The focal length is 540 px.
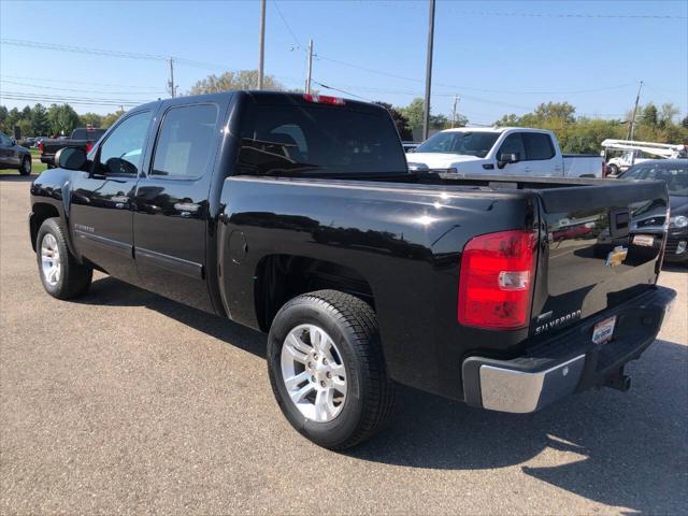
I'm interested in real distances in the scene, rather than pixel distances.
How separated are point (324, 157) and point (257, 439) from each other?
1.96m

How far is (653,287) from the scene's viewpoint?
3361 millimetres

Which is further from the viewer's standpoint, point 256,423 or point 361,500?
point 256,423

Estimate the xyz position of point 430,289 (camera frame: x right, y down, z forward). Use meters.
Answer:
(0.38, 0.14, 2.38)

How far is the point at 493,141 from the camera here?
10430 millimetres

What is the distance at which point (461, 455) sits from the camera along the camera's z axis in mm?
2918

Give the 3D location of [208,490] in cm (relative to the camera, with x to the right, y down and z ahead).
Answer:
(-64, 110, 257)

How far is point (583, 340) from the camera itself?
2.56 m

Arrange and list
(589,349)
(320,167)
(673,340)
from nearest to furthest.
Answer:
(589,349)
(320,167)
(673,340)

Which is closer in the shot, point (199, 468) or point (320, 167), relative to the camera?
point (199, 468)

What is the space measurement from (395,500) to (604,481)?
1.07m

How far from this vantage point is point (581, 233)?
2516 mm

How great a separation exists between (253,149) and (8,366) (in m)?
2.35

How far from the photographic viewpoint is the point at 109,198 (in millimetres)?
4387

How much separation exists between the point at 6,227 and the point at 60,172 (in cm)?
561

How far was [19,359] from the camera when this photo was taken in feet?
13.1

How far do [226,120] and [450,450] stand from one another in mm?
2403

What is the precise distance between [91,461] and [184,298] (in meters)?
1.37

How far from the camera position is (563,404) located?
3.51 meters

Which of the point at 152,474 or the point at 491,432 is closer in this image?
the point at 152,474

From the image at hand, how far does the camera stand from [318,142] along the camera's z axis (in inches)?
153

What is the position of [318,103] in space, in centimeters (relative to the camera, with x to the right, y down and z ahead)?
(-18, -112, 394)

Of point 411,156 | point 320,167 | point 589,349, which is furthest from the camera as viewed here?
point 411,156
